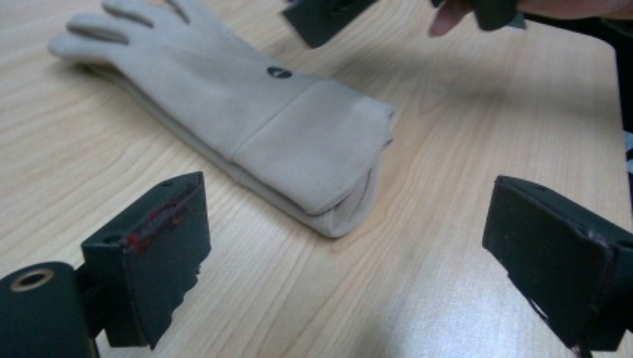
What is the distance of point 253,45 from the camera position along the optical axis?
0.902 feet

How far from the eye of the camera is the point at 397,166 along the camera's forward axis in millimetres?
189

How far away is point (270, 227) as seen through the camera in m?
0.15

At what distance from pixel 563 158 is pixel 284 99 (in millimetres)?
178

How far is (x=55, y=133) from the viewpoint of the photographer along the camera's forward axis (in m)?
0.19

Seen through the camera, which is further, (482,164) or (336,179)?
(482,164)

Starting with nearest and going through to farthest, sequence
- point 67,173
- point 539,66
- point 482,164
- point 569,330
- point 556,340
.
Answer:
point 569,330 < point 556,340 < point 67,173 < point 482,164 < point 539,66

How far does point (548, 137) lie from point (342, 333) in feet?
0.63

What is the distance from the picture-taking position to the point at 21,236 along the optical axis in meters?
0.14

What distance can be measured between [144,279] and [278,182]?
94 mm

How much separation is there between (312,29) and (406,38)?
0.607 ft

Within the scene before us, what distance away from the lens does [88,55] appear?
0.20 meters

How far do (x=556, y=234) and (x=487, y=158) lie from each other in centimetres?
14.1

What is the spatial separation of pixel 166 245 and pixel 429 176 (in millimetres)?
150

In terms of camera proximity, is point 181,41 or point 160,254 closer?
point 160,254

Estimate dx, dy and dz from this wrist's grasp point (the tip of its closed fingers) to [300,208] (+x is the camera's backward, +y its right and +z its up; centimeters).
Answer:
(-4.0, -1.7, -0.6)

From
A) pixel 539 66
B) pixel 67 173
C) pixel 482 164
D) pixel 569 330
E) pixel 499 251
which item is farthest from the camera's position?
pixel 539 66

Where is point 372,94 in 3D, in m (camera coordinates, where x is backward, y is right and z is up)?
(-0.236, 0.041, 0.062)

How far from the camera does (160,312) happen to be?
0.232ft

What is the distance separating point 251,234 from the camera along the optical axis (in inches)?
5.98

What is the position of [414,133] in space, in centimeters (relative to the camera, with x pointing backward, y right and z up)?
(-21.0, 6.3, 3.0)

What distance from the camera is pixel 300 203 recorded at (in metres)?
0.15

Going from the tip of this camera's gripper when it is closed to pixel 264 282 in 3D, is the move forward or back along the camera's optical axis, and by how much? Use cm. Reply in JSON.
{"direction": "forward", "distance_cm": 2.3}

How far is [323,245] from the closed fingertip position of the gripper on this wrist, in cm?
4.4

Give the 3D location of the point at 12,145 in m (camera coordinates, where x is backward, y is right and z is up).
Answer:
(-0.180, -0.170, 0.019)

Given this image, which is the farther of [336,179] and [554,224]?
[336,179]

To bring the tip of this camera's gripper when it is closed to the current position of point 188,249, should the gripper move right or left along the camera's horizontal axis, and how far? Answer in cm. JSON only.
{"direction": "left", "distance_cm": 4.2}
